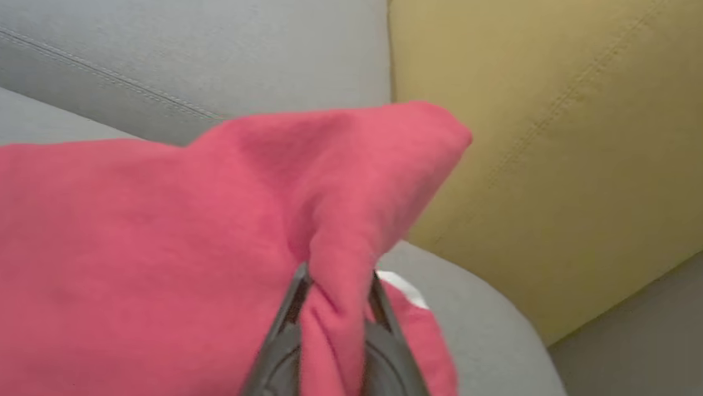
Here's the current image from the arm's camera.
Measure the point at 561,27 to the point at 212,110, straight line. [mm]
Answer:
~356 millimetres
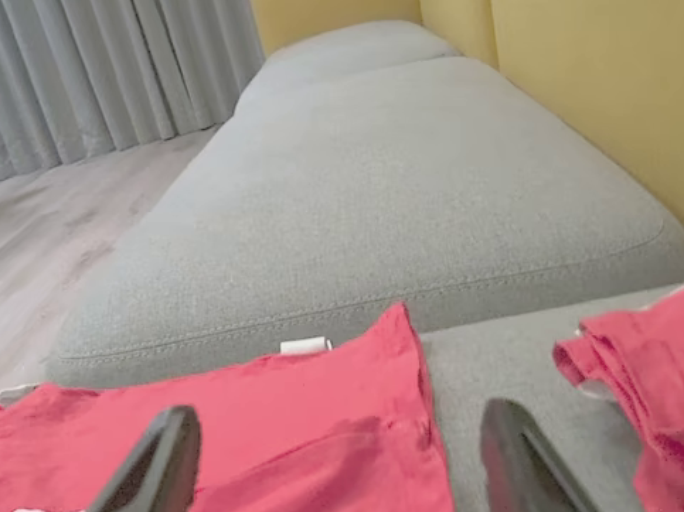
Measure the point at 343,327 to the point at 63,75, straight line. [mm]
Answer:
~3438 millimetres
